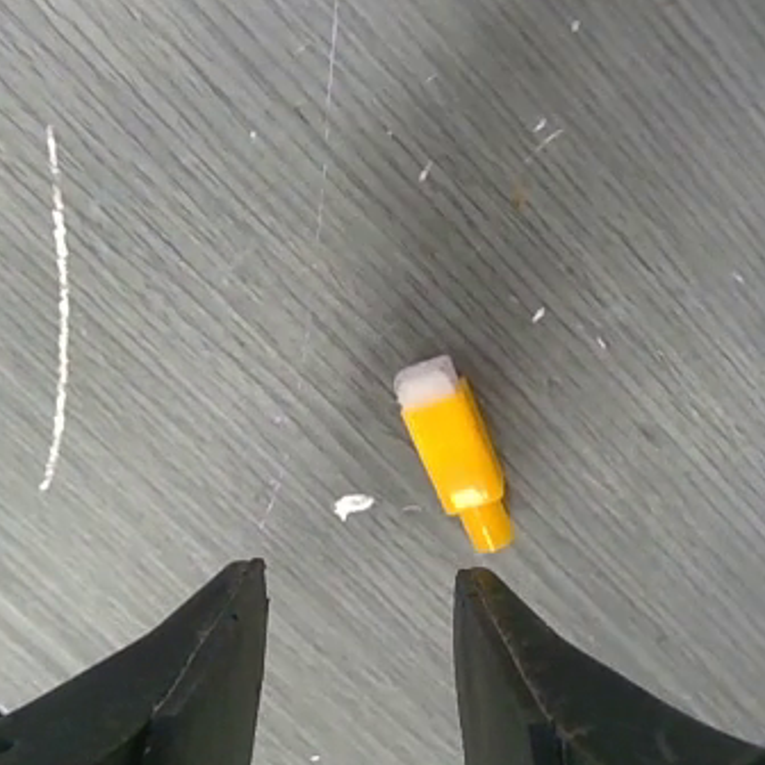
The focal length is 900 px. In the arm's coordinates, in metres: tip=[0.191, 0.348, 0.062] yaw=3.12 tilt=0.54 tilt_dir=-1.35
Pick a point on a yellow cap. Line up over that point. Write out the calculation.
Yellow cap: pixel (490, 531)
Where the gripper would land: (392, 482)
Gap right in the picture ≈ 0.022 m
Gap up in the picture ≈ -0.006 m
Picture right, in the arm's axes = (cos(yaw), sin(yaw)) = (cos(3.12), sin(3.12)) = (-1.000, 0.022)
Picture up, in the arm's axes = (-sin(yaw), cos(yaw)) = (-0.022, -1.000)
Move = gap right * picture right + gap up * picture up = 0.022 * (-1.000, 0.022) + (-0.006) * (-0.022, -1.000) = (-0.022, 0.006) m
New position = tip + move = (0.191, 0.348) + (-0.022, 0.006) = (0.169, 0.354) m
Length of the move = sqrt((-0.022)^2 + 0.006^2) = 0.023 m
Already lined up (within 0.02 m)? 0.023 >= 0.02, so no
